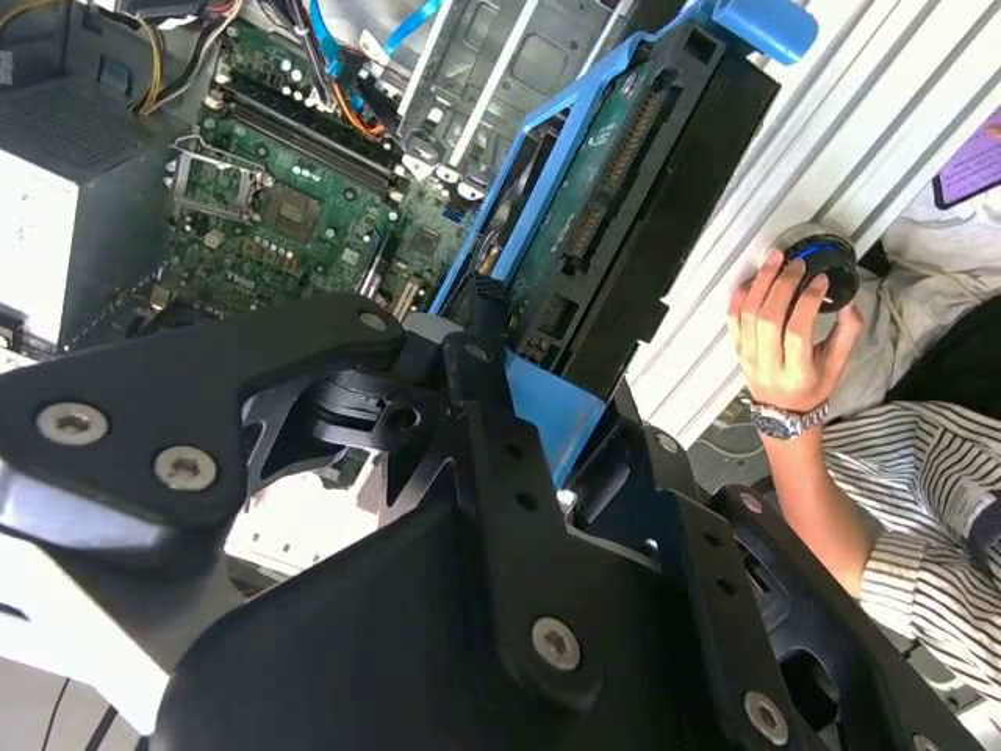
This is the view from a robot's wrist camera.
estimated width of the square chip at (293,212):
43 millimetres
the bright blue bracket at (773,27) depth value:
115 millimetres
depth of the square chip at (293,212):
516 millimetres
